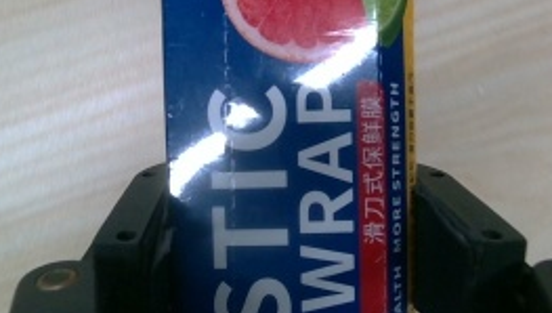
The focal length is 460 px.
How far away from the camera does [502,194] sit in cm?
15.9

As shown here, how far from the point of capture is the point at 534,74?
0.159 metres

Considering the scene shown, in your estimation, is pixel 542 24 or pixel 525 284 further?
pixel 542 24

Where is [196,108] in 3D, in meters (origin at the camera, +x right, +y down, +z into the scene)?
(-0.015, -0.009, 0.085)

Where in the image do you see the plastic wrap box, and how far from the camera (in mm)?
(288, 177), 84 mm

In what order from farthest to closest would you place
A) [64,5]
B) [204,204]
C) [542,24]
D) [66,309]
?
[542,24] > [64,5] > [204,204] > [66,309]

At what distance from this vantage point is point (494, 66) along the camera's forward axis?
0.513ft

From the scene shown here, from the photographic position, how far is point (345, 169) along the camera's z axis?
8.5 centimetres

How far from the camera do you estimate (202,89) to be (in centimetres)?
8.5

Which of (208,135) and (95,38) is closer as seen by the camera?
(208,135)

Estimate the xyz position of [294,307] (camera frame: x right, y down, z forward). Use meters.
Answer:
(0.003, 0.028, 0.083)

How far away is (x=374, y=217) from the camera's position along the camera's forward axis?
3.33 inches

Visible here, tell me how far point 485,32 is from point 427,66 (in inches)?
0.93

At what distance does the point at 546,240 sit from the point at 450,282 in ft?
0.355

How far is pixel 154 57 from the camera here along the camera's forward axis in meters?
0.135

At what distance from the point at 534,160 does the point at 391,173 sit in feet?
0.329

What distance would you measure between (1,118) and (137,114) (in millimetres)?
39

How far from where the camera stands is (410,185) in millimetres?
88
